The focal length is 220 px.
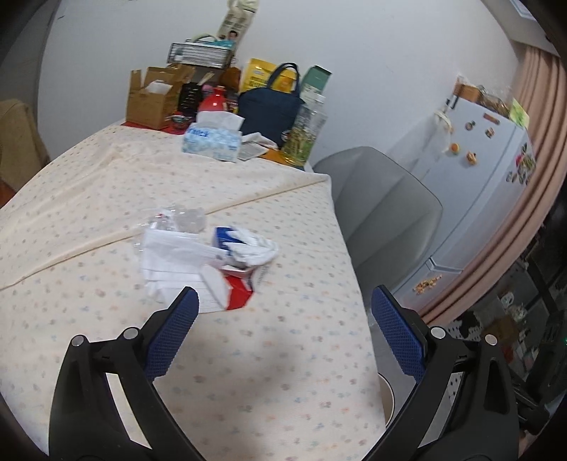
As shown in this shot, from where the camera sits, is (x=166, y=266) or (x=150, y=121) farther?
(x=150, y=121)

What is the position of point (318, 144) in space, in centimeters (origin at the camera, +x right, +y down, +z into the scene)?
(18.0, -42.4, 104.4)

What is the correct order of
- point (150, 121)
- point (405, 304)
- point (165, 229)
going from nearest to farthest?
point (165, 229), point (150, 121), point (405, 304)

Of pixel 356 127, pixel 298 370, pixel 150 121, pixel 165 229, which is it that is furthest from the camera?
pixel 356 127

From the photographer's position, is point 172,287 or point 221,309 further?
point 221,309

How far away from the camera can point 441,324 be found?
42.87 inches

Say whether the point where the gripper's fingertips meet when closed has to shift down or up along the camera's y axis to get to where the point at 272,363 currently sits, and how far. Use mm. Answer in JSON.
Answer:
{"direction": "down", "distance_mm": 112}

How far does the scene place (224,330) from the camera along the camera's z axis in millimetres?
213

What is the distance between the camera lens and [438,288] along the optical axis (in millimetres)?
1090

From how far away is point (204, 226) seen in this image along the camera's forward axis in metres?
0.314

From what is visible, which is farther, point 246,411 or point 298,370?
point 298,370

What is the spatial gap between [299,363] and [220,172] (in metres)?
0.376

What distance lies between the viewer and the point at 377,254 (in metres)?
0.612

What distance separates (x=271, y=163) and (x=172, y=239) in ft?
1.366

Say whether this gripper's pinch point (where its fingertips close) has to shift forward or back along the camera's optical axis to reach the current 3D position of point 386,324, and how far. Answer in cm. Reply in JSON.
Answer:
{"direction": "back", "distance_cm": 4.1}

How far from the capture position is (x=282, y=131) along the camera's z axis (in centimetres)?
65.9

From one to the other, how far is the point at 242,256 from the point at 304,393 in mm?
170

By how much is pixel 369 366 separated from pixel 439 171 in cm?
110.9

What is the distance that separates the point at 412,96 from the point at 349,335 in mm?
1210

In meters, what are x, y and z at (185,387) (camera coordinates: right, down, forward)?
(-0.092, 0.150, 0.148)

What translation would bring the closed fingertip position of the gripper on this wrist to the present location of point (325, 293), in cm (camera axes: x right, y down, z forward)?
(6.2, 6.3, 17.9)

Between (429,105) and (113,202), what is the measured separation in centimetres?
142.7

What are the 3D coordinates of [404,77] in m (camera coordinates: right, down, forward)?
(0.632, -0.780, 0.804)

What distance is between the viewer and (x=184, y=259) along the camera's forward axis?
0.217 m

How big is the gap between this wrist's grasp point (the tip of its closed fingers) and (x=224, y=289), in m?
0.116

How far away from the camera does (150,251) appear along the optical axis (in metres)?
0.195

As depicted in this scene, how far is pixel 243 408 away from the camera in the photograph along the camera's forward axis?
153 millimetres
